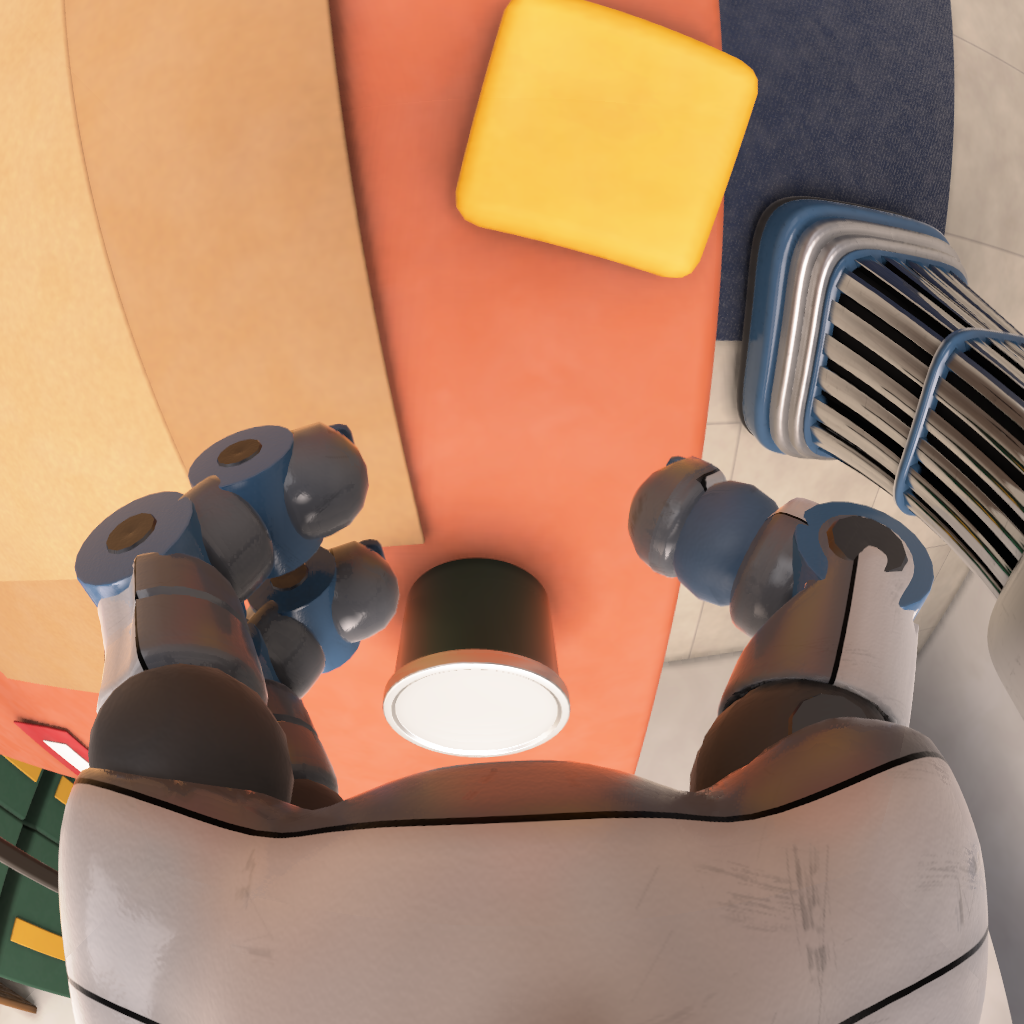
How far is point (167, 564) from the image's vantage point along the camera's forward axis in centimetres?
6.2

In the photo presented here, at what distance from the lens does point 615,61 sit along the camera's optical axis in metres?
0.13

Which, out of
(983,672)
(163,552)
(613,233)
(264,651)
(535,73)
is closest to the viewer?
(163,552)

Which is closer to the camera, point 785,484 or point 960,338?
point 960,338

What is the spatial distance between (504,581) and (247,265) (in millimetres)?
213

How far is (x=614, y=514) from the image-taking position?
0.30 meters

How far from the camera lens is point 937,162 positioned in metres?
0.70

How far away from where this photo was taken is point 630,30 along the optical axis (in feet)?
0.41

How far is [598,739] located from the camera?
0.46 metres

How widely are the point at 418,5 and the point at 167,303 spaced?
17.3cm

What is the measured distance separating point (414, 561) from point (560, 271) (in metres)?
0.19

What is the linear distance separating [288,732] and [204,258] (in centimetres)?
21.1

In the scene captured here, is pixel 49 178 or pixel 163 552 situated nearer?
pixel 163 552

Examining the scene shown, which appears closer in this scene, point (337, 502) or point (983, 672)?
point (337, 502)

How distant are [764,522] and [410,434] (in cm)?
20.5

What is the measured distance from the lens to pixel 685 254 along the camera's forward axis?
0.582 ft

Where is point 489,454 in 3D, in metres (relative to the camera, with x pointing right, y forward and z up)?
(-0.012, 0.270, 0.030)

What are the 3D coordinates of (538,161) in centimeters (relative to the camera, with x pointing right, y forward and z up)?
(0.9, 15.6, 12.2)

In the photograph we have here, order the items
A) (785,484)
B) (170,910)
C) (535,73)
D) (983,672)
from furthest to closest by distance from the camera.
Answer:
(983,672), (785,484), (535,73), (170,910)

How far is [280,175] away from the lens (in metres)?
0.17

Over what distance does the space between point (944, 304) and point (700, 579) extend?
823 millimetres

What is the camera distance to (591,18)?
12.2 centimetres

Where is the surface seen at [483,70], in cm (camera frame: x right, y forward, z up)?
(-1.1, 15.8, 17.6)
